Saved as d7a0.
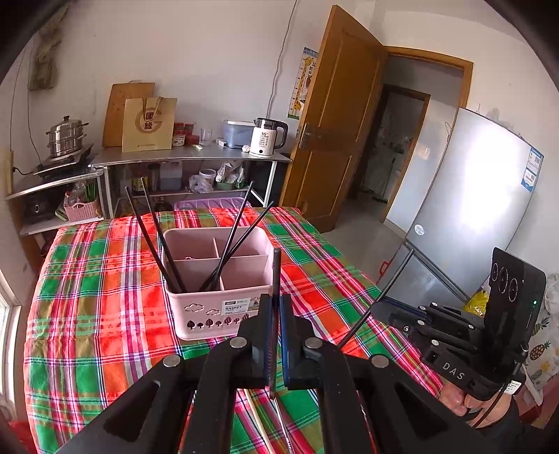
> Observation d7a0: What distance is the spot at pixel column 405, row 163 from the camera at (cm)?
233.2 cm
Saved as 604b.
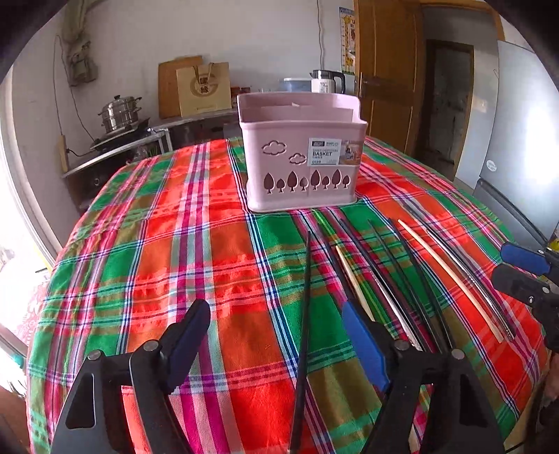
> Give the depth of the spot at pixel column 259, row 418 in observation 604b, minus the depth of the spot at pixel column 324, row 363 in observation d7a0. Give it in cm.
3.3 cm
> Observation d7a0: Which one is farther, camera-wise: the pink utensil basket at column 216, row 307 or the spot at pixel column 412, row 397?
the pink utensil basket at column 216, row 307
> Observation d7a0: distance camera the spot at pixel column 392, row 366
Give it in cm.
6.2 cm
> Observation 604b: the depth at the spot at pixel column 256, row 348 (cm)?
13.8 cm
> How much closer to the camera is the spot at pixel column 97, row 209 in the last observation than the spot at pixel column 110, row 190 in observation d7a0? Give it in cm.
59.4 cm
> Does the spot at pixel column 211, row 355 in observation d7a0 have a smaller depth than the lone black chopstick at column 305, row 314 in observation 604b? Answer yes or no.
yes
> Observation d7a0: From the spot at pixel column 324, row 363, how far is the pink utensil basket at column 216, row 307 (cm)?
22.6 cm
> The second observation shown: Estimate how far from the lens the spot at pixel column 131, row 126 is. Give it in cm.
83.1 cm
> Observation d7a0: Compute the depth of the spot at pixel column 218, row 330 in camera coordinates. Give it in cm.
30.3 cm
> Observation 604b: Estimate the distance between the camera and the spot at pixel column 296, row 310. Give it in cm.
16.0 cm
